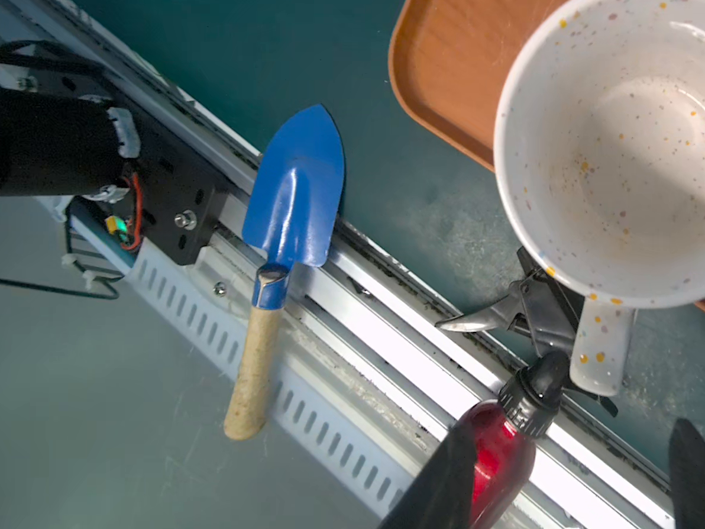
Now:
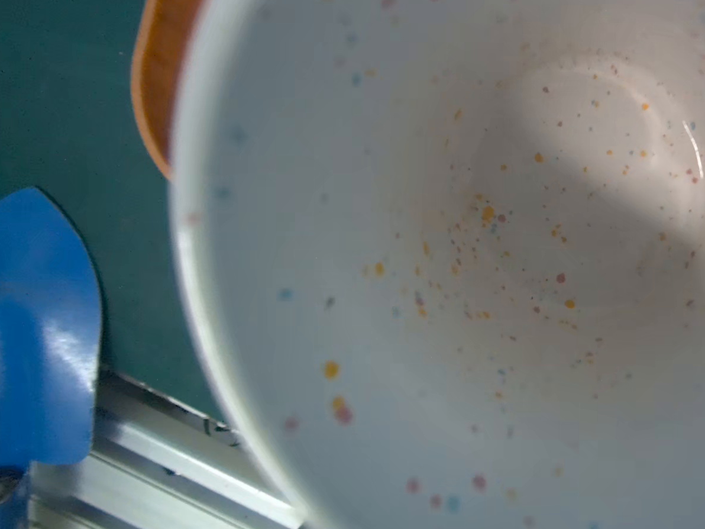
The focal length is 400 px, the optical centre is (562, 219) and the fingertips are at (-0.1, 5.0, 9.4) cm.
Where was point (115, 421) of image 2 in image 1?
[336, 250]
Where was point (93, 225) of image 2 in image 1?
[347, 132]
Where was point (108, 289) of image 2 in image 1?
[348, 173]
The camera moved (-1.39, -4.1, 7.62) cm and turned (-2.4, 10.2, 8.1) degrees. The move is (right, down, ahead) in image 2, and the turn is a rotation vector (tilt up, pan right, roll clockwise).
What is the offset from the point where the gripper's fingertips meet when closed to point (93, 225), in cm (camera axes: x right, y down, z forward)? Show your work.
Same point in image 1: (347, 132)
Lens distortion: small
Corrected for the turn = (347, 132) rotated by (2.4, -10.2, -8.1) degrees = (228, 143)
Shift in x = 228 - 93 = 135 px
Pixels from centre = 228 - 562 = -334 px
Depth = (focal length * move right - pixels from centre * move ahead) / shift = (400 * (-1.39) - (-334) * 7.62) / 135 = (-556 - (-2545.08)) / 135 = 1989.08 / 135 = 14.7 cm
Right of the camera = (x - centre x) * depth / focal length = (93 - 562) * 14.7 / 400 = -17.2 cm
Down from the camera = (y - centre y) * depth / focal length = (225 - 219) * 14.7 / 400 = 0.2 cm
From the fingertips = (right, down, depth) - fingertips = (-17.2, 0.2, 14.7) - (-0.1, 5.0, 9.4) = (-17.1, -4.8, 5.3) cm
If I closed now, would that point be between the fingertips? no
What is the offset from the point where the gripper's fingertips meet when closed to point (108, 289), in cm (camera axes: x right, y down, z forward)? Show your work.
Same point in image 1: (348, 173)
Lens distortion: small
Corrected for the turn = (348, 173) rotated by (2.4, -10.2, -8.1) degrees = (238, 189)
Shift in x = 238 - 108 = 130 px
Pixels from centre = 238 - 562 = -324 px
Depth = (focal length * move right - pixels from centre * move ahead) / shift = (400 * (-1.39) - (-324) * 7.62) / 130 = (-556 - (-2468.88)) / 130 = 1912.88 / 130 = 14.7 cm
Right of the camera = (x - centre x) * depth / focal length = (108 - 562) * 14.7 / 400 = -16.7 cm
Down from the camera = (y - centre y) * depth / focal length = (289 - 219) * 14.7 / 400 = 2.6 cm
From the fingertips = (right, down, depth) - fingertips = (-16.7, 2.6, 14.7) - (-0.1, 5.0, 9.4) = (-16.6, -2.4, 5.3) cm
If I closed now, would that point be between the fingertips? no
